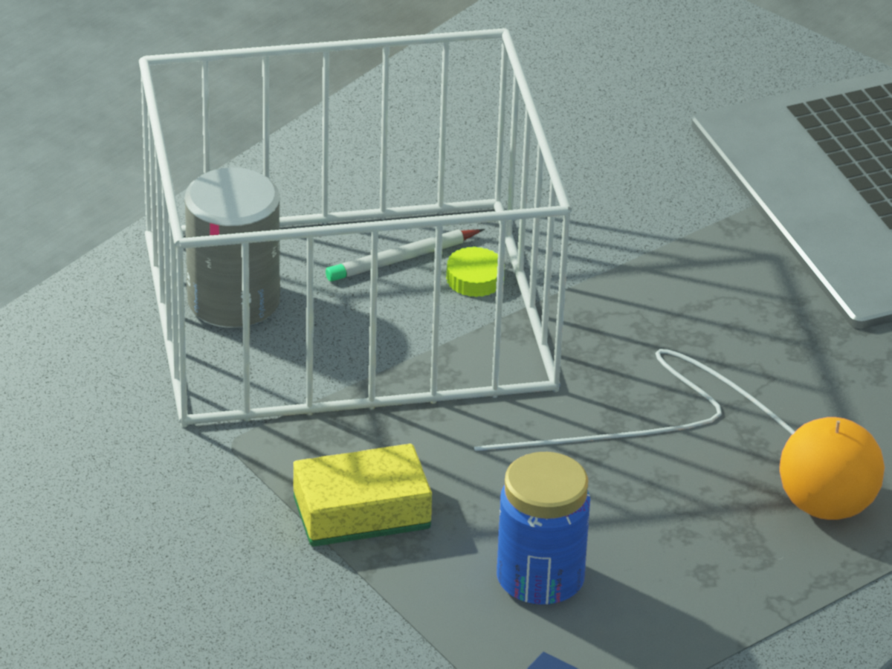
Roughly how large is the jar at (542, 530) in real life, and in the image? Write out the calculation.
Real span ≈ 11.1 cm
Endpoints: (539, 604), (547, 452)
Span in pixels = √((547 - 539)² + (604 - 452)²) = 152 px
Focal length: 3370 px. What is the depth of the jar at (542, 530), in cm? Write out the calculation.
Distance = focal length · real span / span in pixels = 3370 · 11.1 / 152 = 246.1 cm
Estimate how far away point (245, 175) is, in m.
2.649
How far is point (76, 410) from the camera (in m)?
2.593
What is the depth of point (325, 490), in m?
2.474
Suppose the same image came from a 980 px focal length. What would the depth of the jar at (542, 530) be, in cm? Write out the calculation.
Distance = focal length · real span / span in pixels = 980 · 11.1 / 152 = 71.6 cm
